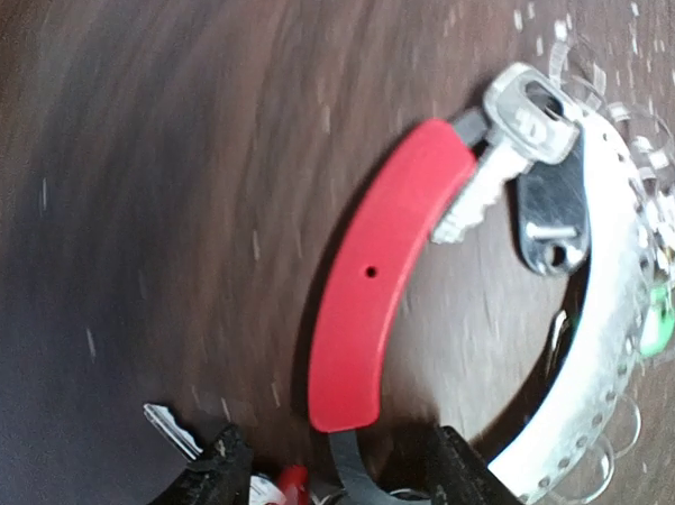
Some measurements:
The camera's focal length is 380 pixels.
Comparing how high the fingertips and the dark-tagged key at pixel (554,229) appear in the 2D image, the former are lower.
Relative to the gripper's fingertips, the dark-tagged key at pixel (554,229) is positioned 5.6 cm to the right, 5.5 cm up and 2.0 cm forward.
